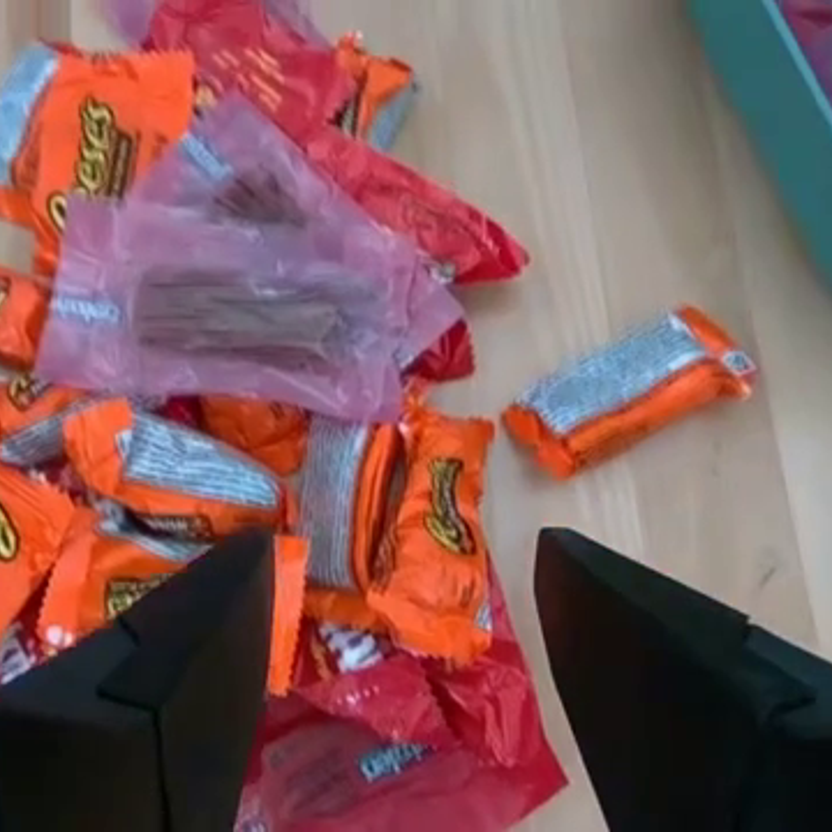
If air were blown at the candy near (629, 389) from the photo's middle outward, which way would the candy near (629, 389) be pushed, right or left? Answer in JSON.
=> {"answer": "right"}
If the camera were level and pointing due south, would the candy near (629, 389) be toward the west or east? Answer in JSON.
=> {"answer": "west"}
